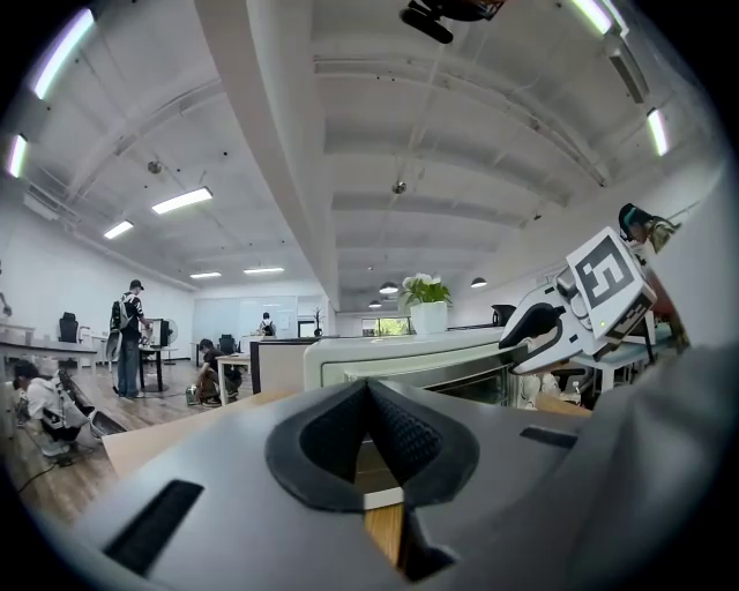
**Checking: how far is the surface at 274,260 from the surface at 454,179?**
520.2 cm

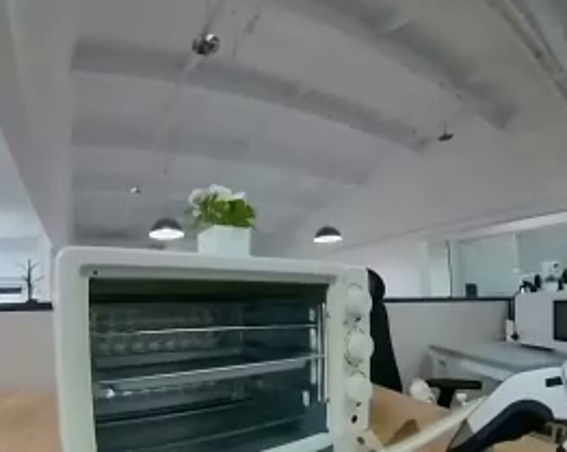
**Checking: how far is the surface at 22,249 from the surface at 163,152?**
272.8 cm

